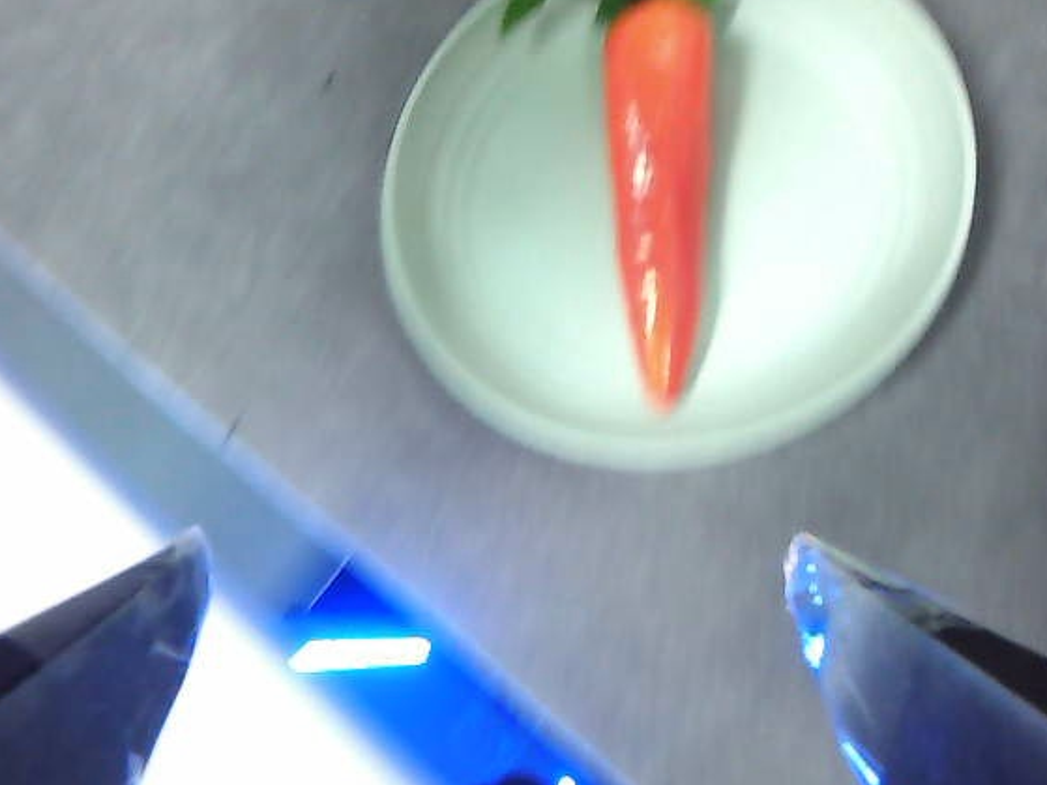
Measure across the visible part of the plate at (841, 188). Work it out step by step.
Real size ~ 20.0 cm
Edges: (383, 223), (972, 196)
Size in pixels = sqrt((972 - 383)**2 + (223 - 196)**2) = 590 px
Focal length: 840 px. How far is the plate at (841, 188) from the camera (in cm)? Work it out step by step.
Distance from the camera = focal length * real size / size in pixels = 840 * 20.0 / 590 = 28.5 cm
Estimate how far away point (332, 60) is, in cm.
36.4
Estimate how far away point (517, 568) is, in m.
0.307
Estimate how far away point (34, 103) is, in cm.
40.7
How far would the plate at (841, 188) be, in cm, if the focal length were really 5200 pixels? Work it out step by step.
Distance from the camera = focal length * real size / size in pixels = 5200 * 20.0 / 590 = 176.3 cm
